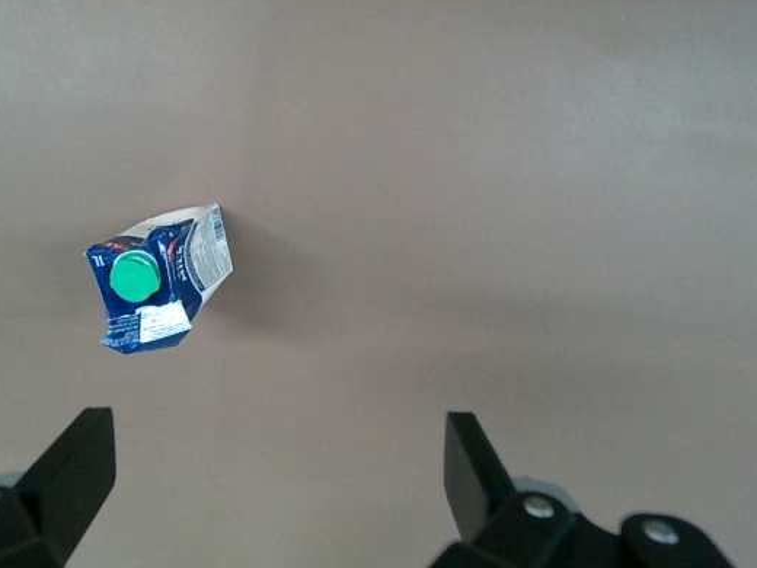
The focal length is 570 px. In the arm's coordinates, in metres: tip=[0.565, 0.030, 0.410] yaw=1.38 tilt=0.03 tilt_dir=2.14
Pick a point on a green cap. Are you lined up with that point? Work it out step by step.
Green cap: at (136, 270)
Going straight down, the gripper lands at: (298, 242)
Error right in the picture ≈ -0.107 m
Error up in the picture ≈ 0.009 m (as if seen from straight overhead; perspective puts the point's pixel below the landing spot)
Picture right, in the arm's axes = (cos(yaw), sin(yaw)) = (cos(1.38), sin(1.38)) = (0.190, 0.982)
Picture up, in the arm's axes = (-sin(yaw), cos(yaw)) = (-0.982, 0.190)
Move = error right · picture right + error up · picture up = -0.107 · (0.190, 0.982) + 0.009 · (-0.982, 0.190) = (-0.029, -0.103) m
Goal = tip + move = (0.565, 0.030) + (-0.029, -0.103) = (0.536, -0.073) m
Distance to move = √((-0.029)² + (-0.103)²) = 0.107 m
Lined up (within 0.02 m)? 0.107 ≥ 0.02, so no
